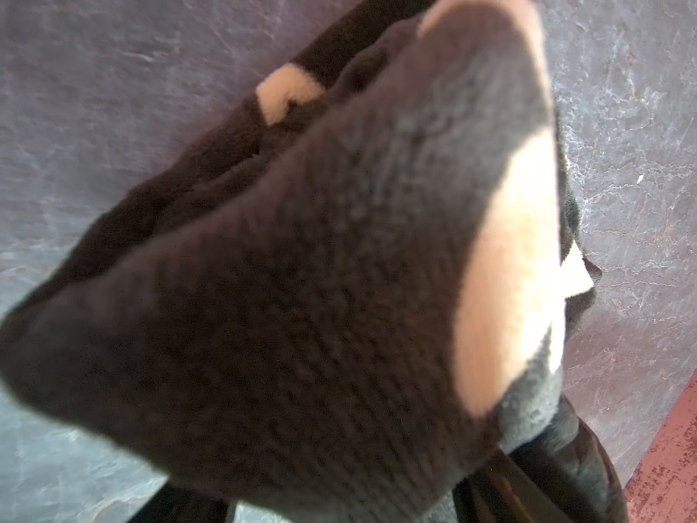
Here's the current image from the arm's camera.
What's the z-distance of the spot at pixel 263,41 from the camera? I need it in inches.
Roughly 4.2 inches.
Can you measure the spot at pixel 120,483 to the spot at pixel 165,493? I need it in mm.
About 113 millimeters.
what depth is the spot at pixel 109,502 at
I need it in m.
Maybe 0.138 meters.
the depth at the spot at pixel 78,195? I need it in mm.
99 millimeters.
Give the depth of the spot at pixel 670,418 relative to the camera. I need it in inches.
Around 20.3 inches.
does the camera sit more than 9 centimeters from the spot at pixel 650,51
yep
